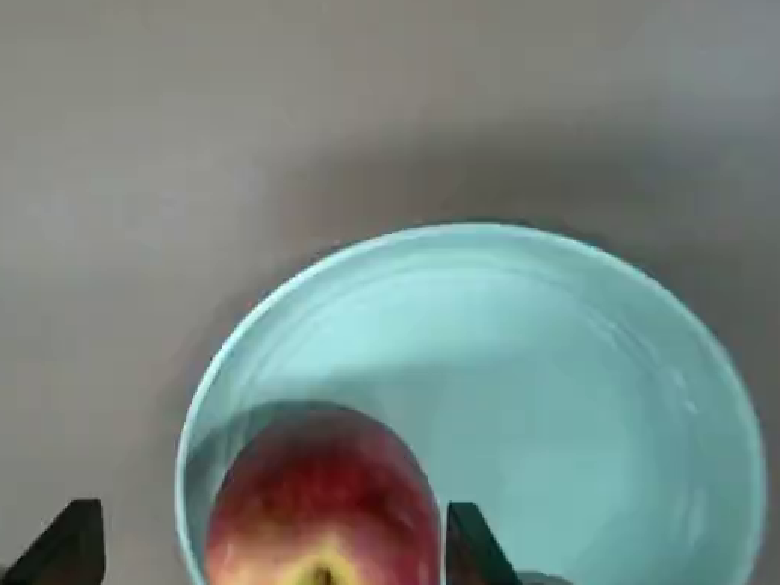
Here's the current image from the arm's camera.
Fingers up or down in cam image for the green plate seen at (547, 389): up
the green plate seen at (547, 389) left/right of gripper: right
the green plate seen at (547, 389) along-axis offset from the fingertips: 66 millimeters
